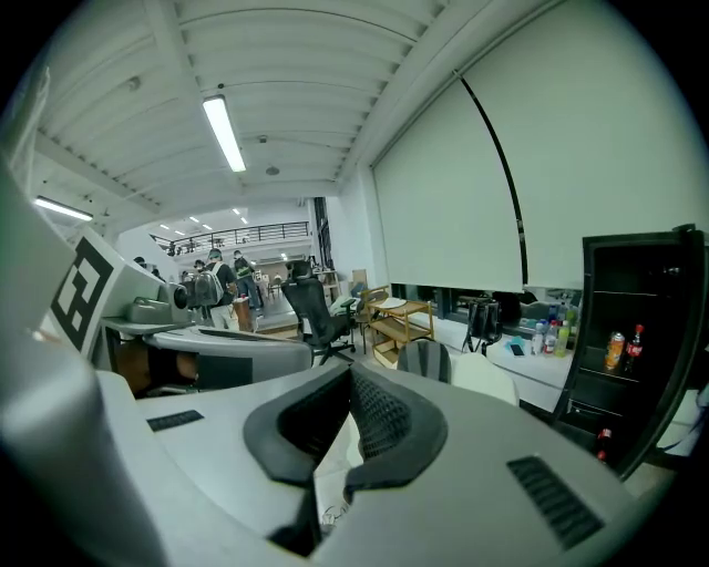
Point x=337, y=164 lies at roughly 8.3 feet from the camera.
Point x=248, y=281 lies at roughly 11.0 feet from the camera.
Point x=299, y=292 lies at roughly 4.7 feet from the camera.
